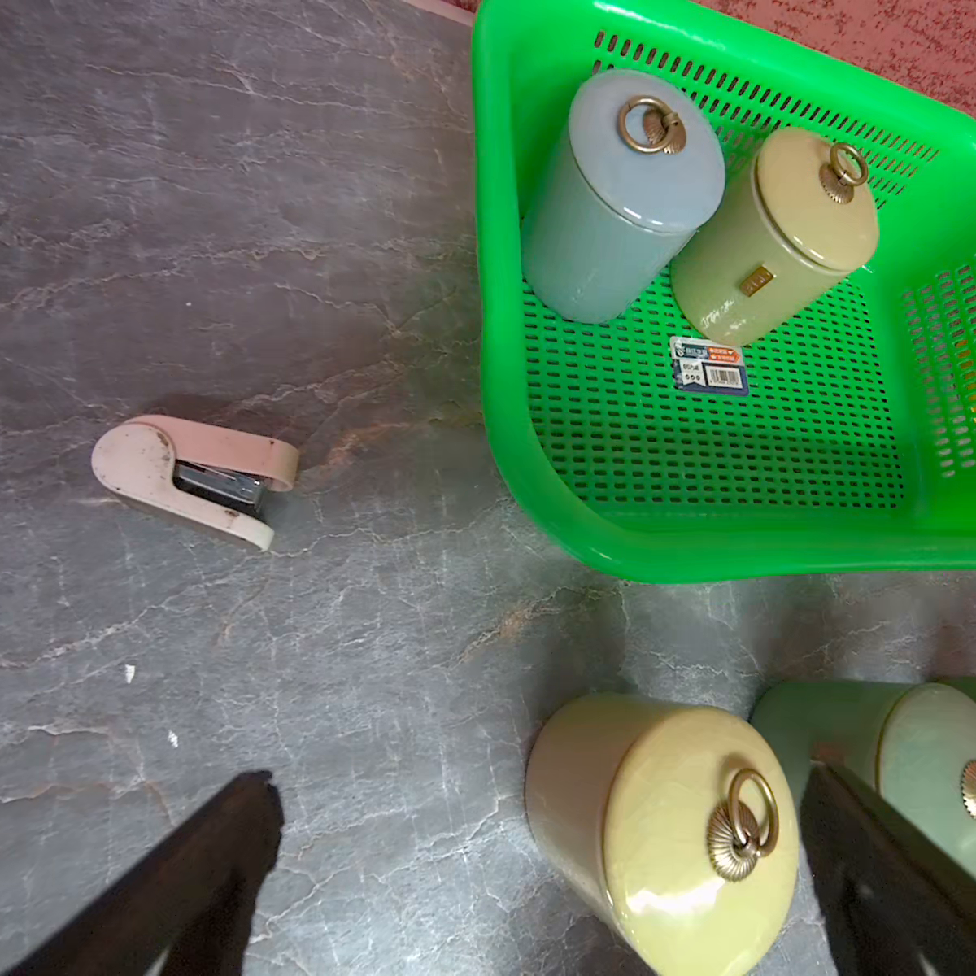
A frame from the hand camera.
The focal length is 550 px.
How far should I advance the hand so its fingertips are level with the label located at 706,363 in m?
approximately 0.279 m
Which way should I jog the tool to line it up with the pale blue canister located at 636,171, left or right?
right
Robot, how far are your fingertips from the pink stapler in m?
approximately 0.190 m
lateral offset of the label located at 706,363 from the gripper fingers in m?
0.105 m to the right
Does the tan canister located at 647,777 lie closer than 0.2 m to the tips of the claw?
yes
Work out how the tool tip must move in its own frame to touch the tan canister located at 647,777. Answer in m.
0.035 m to the right, then 0.074 m down, then 0.058 m forward
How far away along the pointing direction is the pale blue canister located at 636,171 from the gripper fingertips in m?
approximately 0.206 m
